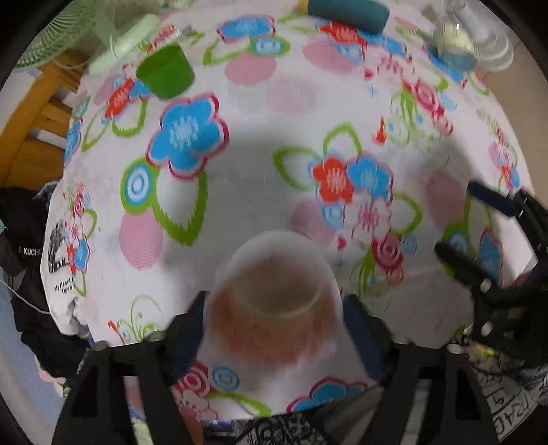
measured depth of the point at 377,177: 0.151 meters
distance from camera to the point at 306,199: 0.155 meters
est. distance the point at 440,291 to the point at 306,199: 0.151 meters
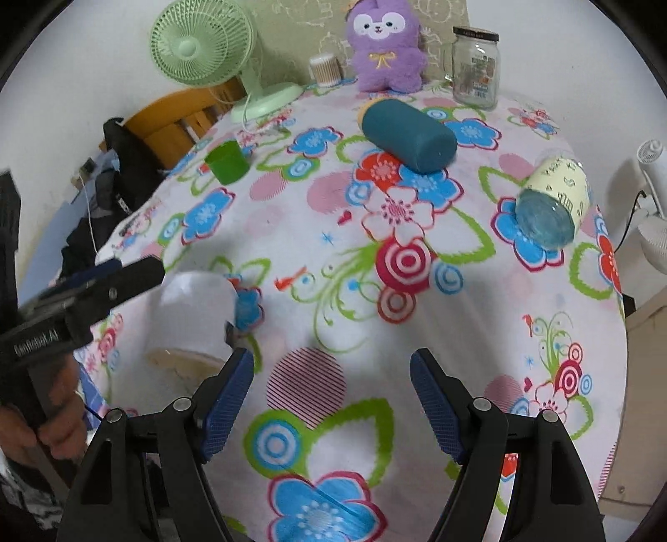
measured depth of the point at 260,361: 0.188 meters
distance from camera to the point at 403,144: 0.216 meters
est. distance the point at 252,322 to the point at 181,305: 0.065 meters
